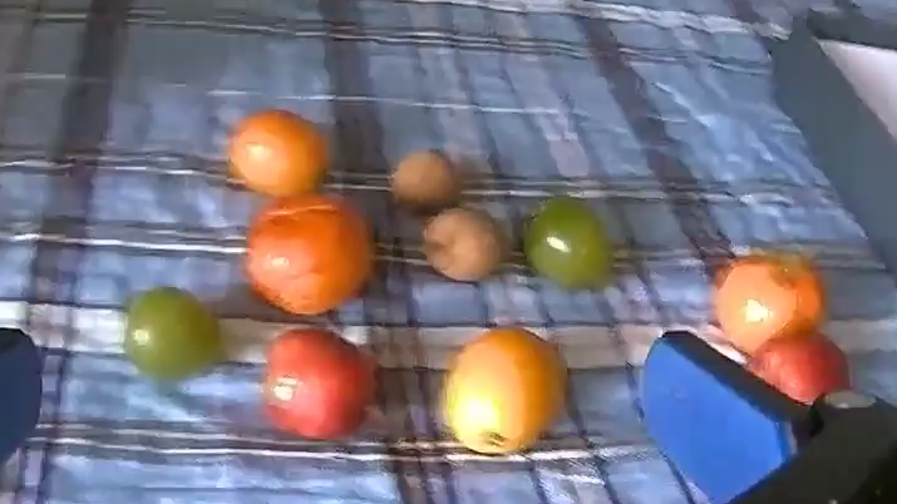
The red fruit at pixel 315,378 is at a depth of 24 cm.
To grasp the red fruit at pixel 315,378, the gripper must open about 3 cm.
